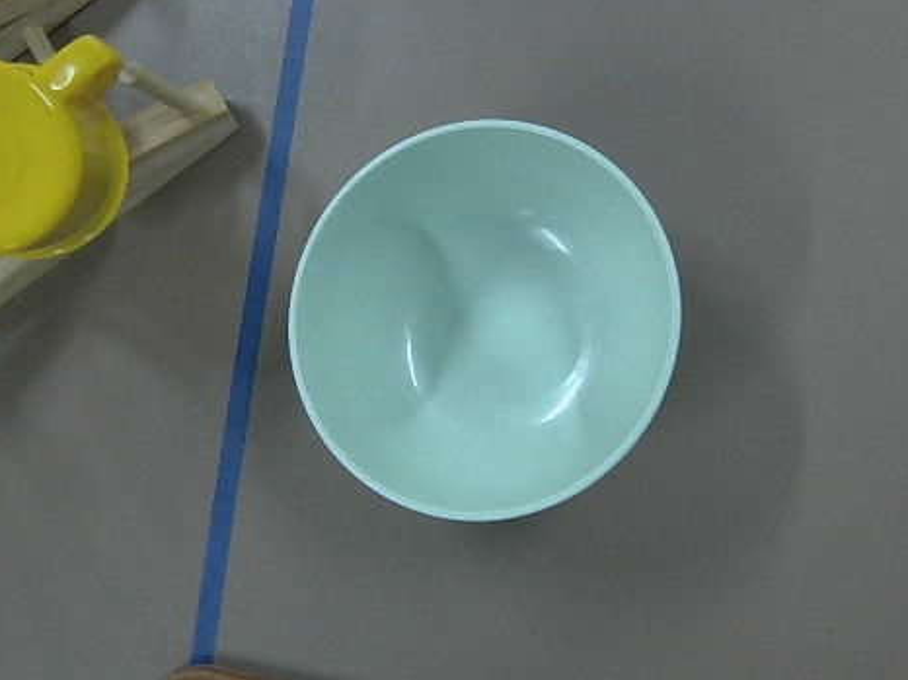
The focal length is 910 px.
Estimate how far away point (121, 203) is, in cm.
36.9
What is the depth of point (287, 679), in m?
0.353
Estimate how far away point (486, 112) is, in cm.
37.4
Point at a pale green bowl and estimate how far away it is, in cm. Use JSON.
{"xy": [488, 293], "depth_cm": 35.5}
